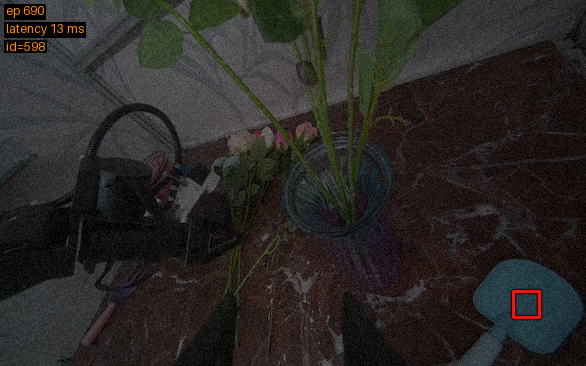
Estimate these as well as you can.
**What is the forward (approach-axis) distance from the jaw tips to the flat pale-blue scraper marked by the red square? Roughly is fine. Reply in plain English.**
4 inches or so.

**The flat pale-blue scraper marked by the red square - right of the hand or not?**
Yes.

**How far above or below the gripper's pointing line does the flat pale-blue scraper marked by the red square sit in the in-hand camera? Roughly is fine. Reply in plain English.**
I'd say 5 inches down.

